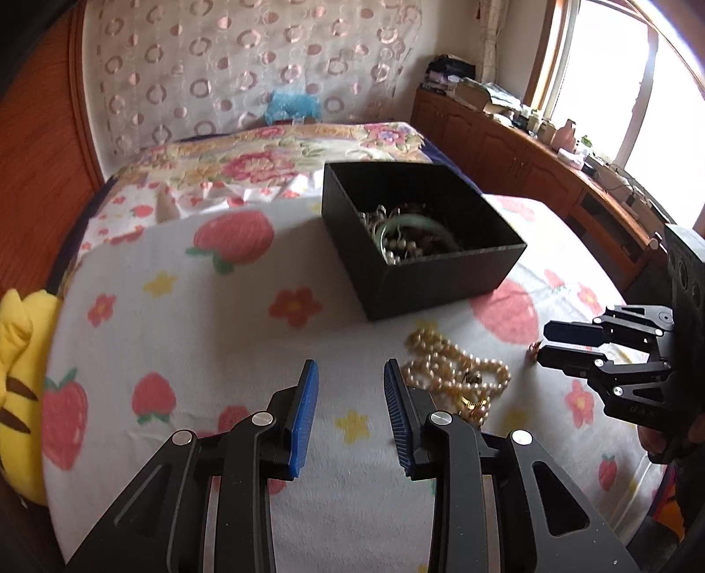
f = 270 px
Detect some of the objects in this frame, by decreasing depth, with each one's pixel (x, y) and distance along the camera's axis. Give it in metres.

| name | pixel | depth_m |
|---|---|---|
| wooden cabinet | [429, 111] | 1.620 |
| wooden cabinet | [457, 140] | 1.488 |
| blue plastic bag | [283, 106] | 1.461 |
| wooden cabinet | [498, 153] | 1.225 |
| cardboard box | [473, 95] | 1.207 |
| wooden cabinet | [536, 176] | 1.046 |
| jewelry pile | [406, 233] | 0.216 |
| green bangle | [418, 221] | 0.213 |
| pearl necklace | [471, 382] | 0.155 |
| black box | [384, 290] | 0.155 |

